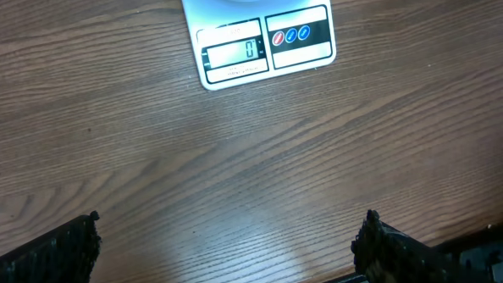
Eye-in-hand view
1. gripper cam: up or down to line up with the scale at pixel 262,37? Format: JSON
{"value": "up"}
2. How far ahead of the fingertips, in the direction they point, is the scale at pixel 262,37 (mm)? Format: JSON
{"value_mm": 235}
3. Right or left: which way to slide the gripper toward the scale at pixel 262,37? Format: JSON
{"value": "right"}
